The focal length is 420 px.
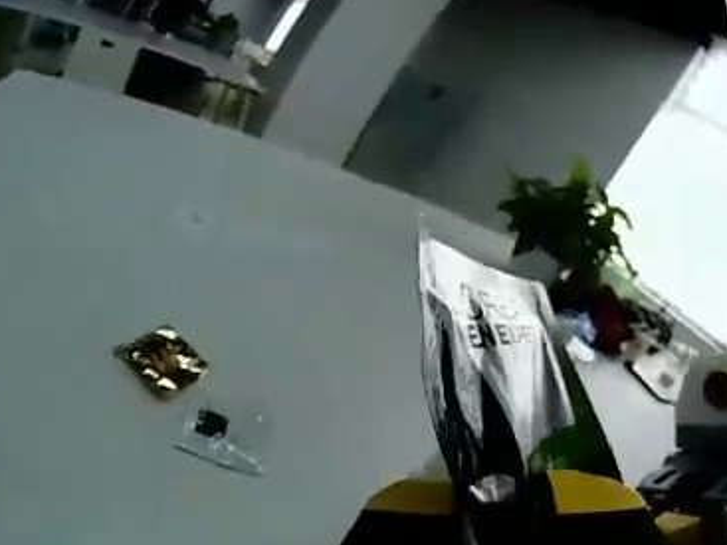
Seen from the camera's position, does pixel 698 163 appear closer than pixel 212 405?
No

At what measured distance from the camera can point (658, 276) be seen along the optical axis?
74.99 inches

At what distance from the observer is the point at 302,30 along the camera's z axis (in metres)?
2.531

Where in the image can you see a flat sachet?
(488,347)

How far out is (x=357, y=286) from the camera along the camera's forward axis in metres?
0.591

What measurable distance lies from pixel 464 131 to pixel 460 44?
2.818ft

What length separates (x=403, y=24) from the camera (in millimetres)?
2550

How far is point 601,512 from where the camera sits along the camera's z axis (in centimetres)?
6.7

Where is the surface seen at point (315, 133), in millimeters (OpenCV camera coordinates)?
(-375, -958, 2850)

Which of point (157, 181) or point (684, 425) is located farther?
point (157, 181)

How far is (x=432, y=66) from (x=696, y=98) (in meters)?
2.106

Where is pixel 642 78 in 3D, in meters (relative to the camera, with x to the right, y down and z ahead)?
(1.678, -1.307, 2.046)

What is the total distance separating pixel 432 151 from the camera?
311.8 cm

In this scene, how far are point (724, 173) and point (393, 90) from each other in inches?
105.18

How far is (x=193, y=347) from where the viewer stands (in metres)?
0.333

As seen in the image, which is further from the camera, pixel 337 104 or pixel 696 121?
pixel 337 104

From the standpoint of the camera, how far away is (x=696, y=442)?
17.8 cm

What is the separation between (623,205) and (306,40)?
2.272m
